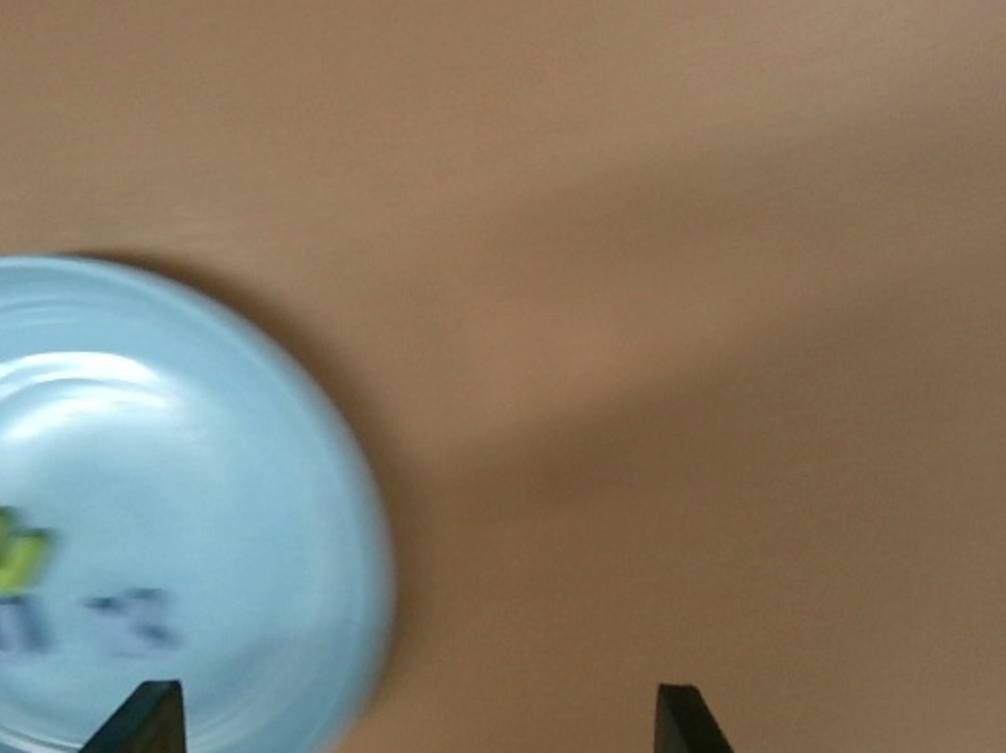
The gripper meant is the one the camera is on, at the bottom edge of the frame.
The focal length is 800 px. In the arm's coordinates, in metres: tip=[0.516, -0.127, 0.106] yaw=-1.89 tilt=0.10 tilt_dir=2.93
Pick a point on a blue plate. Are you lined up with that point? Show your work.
Blue plate: at (73, 542)
Spot straight below the gripper: (435, 544)
Offset right in the picture: about -0.123 m
Offset up in the picture: about 0.005 m
Picture right, in the arm's axes = (cos(yaw), sin(yaw)) = (cos(-1.89), sin(-1.89)) = (-0.314, -0.949)
Picture up, in the arm's axes = (-sin(yaw), cos(yaw)) = (0.949, -0.314)
Move = offset right * picture right + offset up * picture up = -0.123 * (-0.314, -0.949) + 0.005 * (0.949, -0.314) = (0.043, 0.115) m
Goal = tip + move = (0.516, -0.127) + (0.043, 0.115) = (0.559, -0.012) m
Distance to move = sqrt(0.043^2 + 0.115^2) = 0.123 m
Lined up (within 0.02 m)? 0.123 >= 0.02, so no
